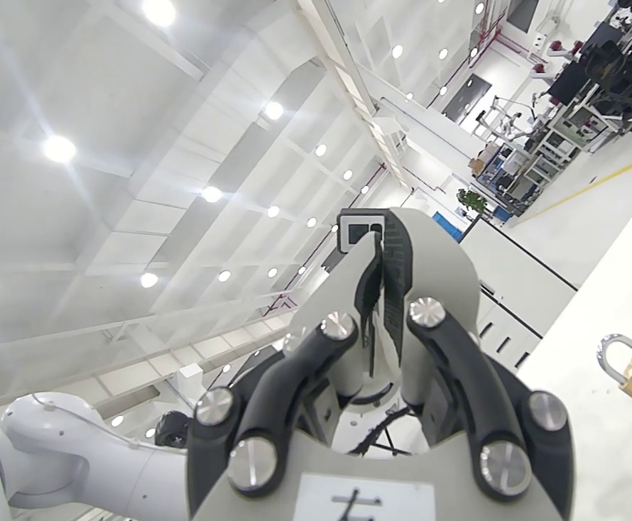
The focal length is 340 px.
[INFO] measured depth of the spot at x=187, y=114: 3287 millimetres
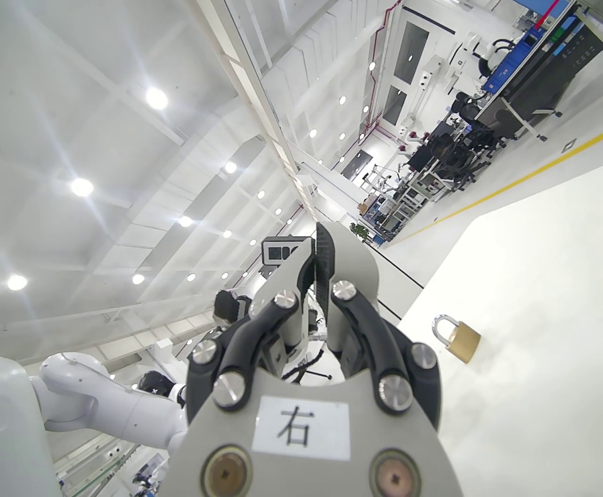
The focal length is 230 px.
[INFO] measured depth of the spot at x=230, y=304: 217 millimetres
